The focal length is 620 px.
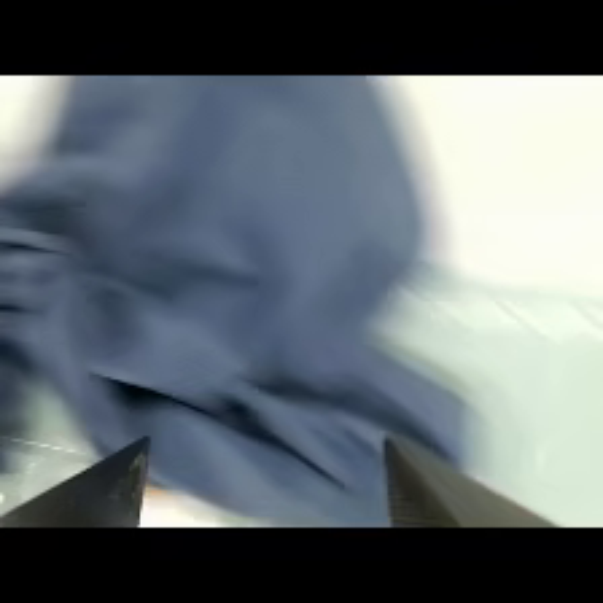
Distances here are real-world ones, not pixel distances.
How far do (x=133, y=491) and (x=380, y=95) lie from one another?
0.214 metres

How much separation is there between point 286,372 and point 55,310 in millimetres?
148

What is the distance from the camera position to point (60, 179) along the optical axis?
35.0cm

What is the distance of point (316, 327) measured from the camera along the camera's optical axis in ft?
1.056

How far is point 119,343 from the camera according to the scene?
0.366 metres

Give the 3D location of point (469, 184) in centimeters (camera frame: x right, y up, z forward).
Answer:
(9.5, 6.9, 28.3)

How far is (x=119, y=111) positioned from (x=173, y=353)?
5.36 inches

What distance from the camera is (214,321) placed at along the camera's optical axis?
34.4 cm

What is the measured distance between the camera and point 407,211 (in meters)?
0.295

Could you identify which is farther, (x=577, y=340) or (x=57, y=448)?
(x=57, y=448)

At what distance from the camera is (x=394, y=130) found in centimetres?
29.0

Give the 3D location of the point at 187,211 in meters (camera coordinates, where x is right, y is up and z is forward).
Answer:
(-0.040, 0.067, 0.333)

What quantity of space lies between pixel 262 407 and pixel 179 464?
0.213ft

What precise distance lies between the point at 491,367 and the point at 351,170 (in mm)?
116

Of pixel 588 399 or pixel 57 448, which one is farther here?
pixel 57 448

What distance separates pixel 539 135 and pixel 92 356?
26.4cm

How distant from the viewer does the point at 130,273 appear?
0.354 metres

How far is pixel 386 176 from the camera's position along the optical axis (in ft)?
0.969

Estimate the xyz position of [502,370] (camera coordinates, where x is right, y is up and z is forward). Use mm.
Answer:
(115, -17, 295)

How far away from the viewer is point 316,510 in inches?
13.48
